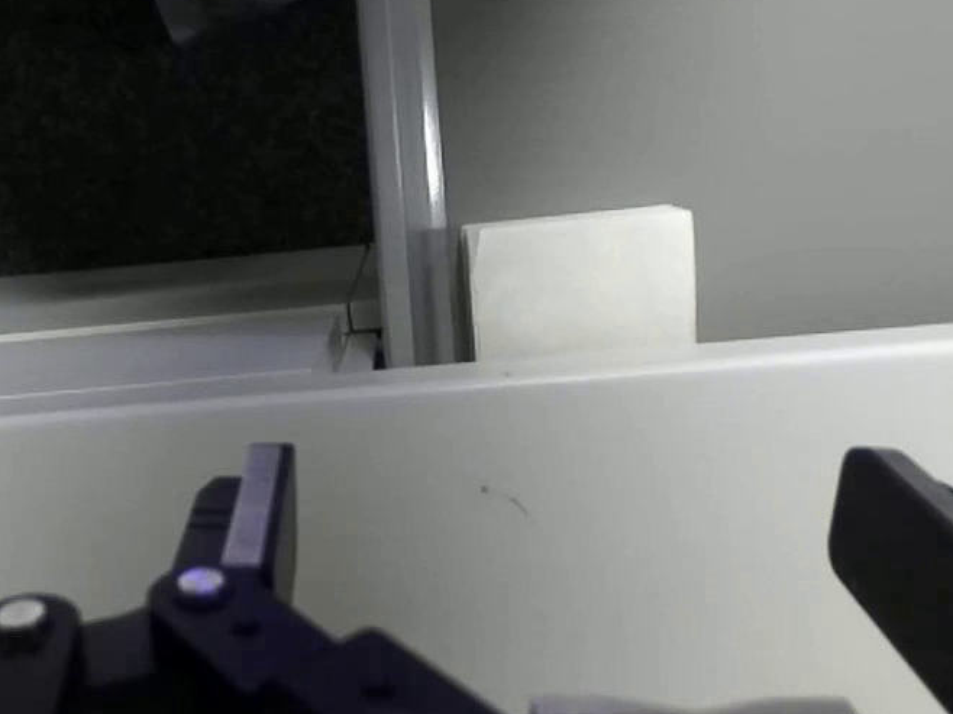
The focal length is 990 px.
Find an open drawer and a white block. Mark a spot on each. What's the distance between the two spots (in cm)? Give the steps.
Open drawer: pixel (875, 160), depth ≈ 48.7 cm
White block: pixel (585, 286), depth ≈ 48.1 cm
Difference across the image ≈ 15.7 cm
Depth difference = 48.7 - 48.1 = 0.6 cm
Total distance = sqrt(difference across the image^2 + depth difference^2) = sqrt(15.7^2 + 0.6^2) = 15.7 cm
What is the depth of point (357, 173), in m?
1.238
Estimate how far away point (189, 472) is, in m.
0.350
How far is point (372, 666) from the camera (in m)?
0.095
